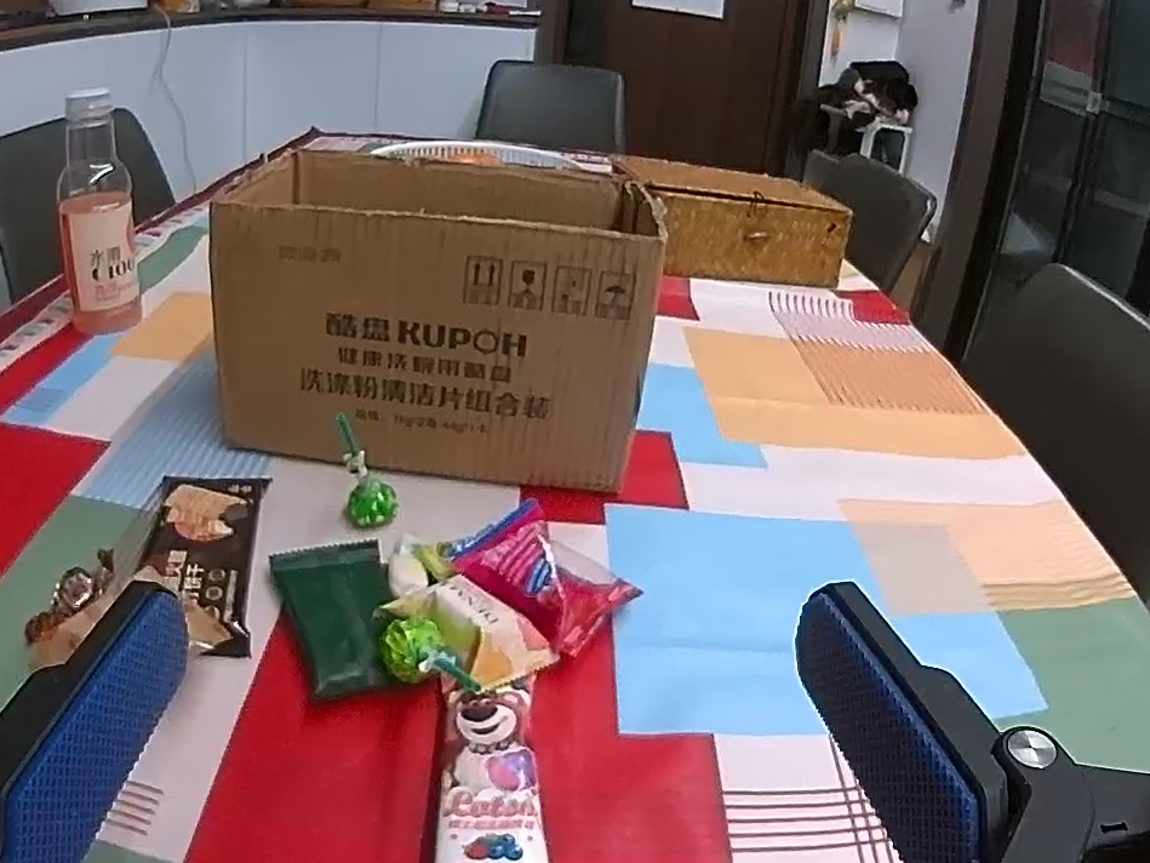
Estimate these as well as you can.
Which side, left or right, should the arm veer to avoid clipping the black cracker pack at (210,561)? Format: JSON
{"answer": "right"}
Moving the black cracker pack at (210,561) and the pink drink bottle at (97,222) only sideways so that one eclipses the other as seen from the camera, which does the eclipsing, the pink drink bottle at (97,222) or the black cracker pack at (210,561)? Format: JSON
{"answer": "the black cracker pack"}
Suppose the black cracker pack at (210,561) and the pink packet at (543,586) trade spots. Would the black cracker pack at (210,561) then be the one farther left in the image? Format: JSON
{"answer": "no"}
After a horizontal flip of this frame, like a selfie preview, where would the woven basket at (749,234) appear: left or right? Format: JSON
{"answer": "left"}
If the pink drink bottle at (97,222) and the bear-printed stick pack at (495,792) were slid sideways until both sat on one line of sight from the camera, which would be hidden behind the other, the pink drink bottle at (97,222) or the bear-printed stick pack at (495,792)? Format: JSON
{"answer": "the pink drink bottle"}
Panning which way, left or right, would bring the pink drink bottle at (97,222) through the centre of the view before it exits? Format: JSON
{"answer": "left"}
